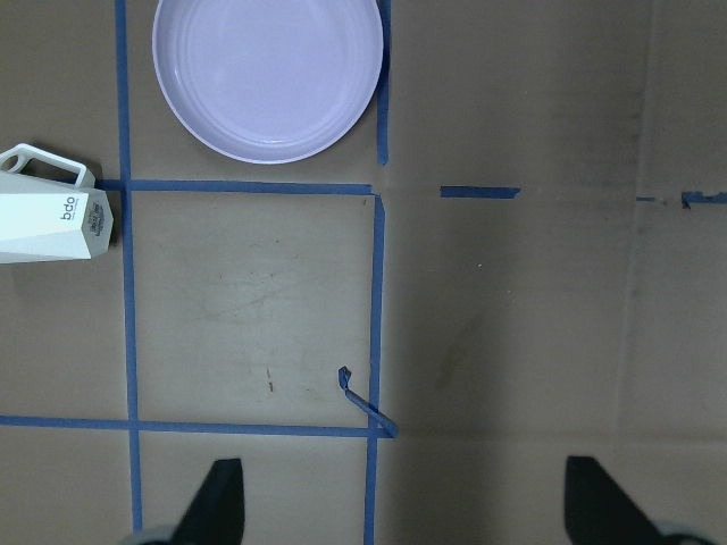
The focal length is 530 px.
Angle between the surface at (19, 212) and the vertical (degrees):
79
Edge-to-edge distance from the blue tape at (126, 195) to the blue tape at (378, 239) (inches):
9.0
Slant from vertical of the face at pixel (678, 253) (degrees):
90
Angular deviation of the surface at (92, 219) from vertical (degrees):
1
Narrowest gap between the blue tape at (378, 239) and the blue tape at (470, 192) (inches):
2.2
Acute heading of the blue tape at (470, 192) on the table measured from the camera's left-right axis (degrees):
0
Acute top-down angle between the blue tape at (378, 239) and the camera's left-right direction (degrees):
88
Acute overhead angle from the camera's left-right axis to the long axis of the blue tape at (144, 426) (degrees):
1
